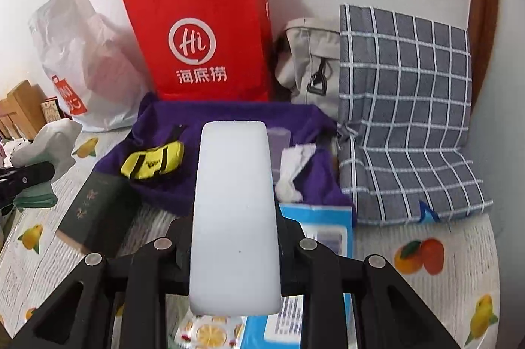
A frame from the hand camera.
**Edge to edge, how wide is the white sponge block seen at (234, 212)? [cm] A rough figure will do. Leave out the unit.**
3

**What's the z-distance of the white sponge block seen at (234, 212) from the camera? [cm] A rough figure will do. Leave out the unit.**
8

